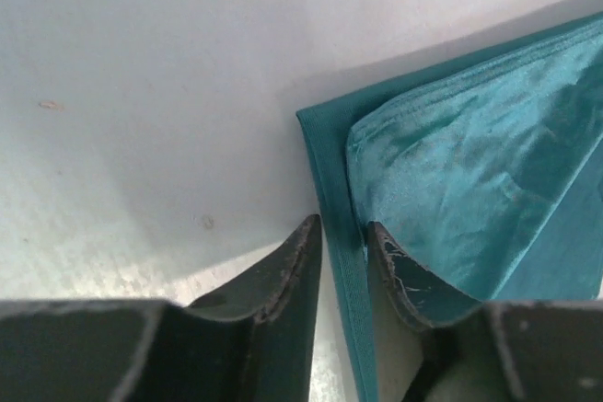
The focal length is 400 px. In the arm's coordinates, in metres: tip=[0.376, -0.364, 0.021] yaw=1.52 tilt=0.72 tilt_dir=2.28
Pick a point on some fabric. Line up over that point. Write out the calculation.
Fabric: at (473, 153)
Going straight down, the gripper lands at: (332, 223)
Gap right in the image ≈ 0.074 m
Gap up in the image ≈ 0.015 m
Image right, in the arm's axes = (cos(yaw), sin(yaw)) = (cos(1.52), sin(1.52)) = (0.051, 0.999)
Image up, in the arm's axes = (-sin(yaw), cos(yaw)) = (-0.999, 0.051)
Move = gap right × image right + gap up × image up = 0.074 × (0.051, 0.999) + 0.015 × (-0.999, 0.051) = (-0.011, 0.075) m
New position = tip + move = (0.376, -0.364) + (-0.011, 0.075) = (0.365, -0.289) m
Distance to move = √((-0.011)² + 0.075²) = 0.076 m
Lined up before moving (within 0.02 m)? 0.076 ≥ 0.02, so no
